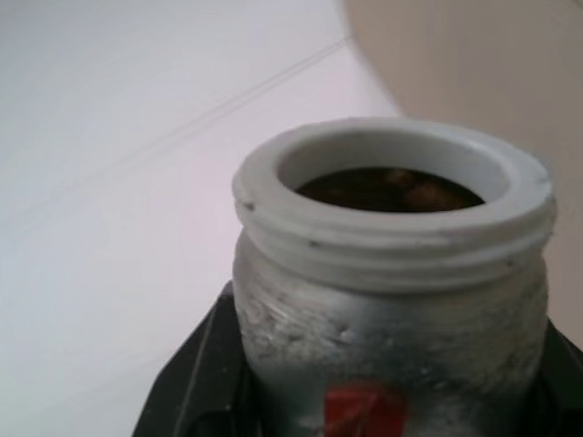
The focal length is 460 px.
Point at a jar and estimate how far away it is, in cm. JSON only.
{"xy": [422, 305], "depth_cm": 5.2}
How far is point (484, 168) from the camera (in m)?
0.063
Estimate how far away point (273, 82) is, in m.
0.794
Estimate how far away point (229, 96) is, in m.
0.792
